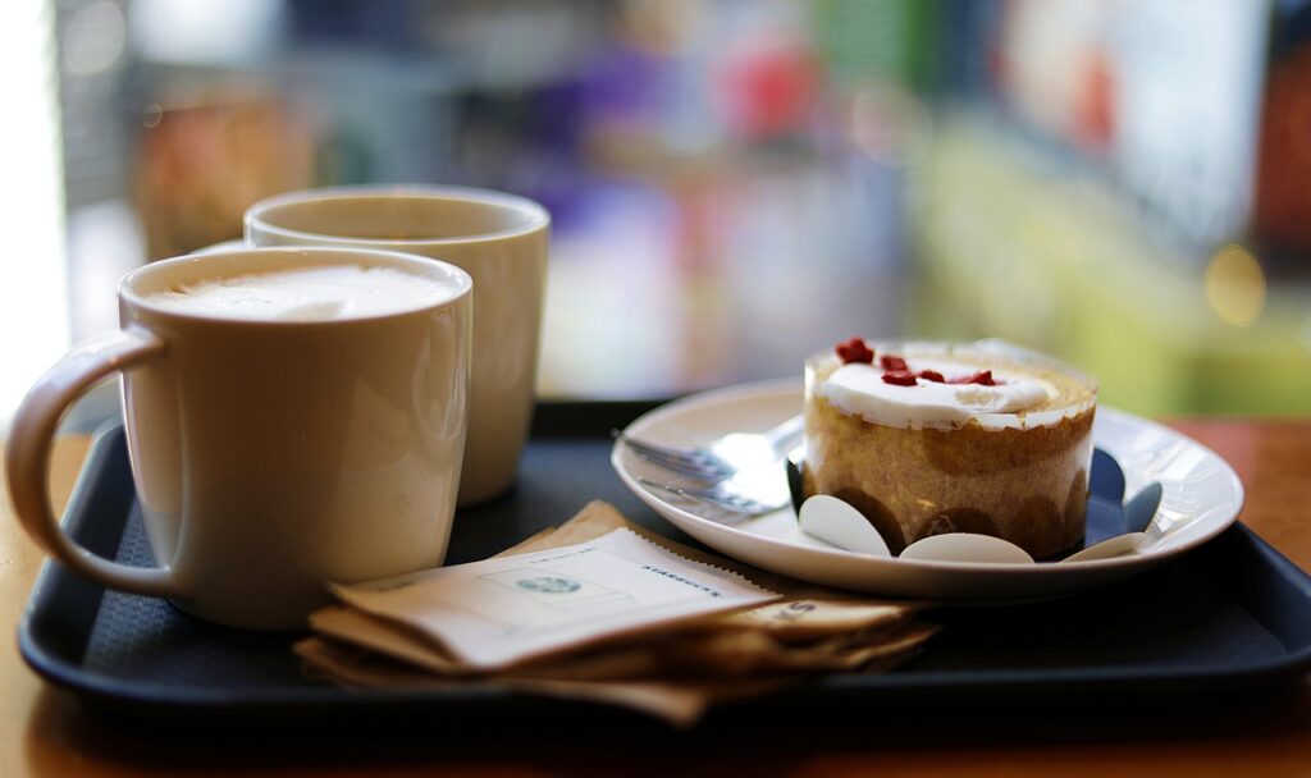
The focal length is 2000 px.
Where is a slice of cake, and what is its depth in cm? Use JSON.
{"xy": [950, 440], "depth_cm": 54.4}
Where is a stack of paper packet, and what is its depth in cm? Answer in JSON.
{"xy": [606, 622], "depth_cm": 47.4}
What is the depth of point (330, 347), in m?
0.485
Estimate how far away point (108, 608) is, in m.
0.515
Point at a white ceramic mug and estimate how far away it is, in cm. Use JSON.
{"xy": [471, 247], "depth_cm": 57.5}
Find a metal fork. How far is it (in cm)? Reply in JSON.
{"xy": [721, 452], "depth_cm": 62.5}
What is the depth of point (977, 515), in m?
0.548
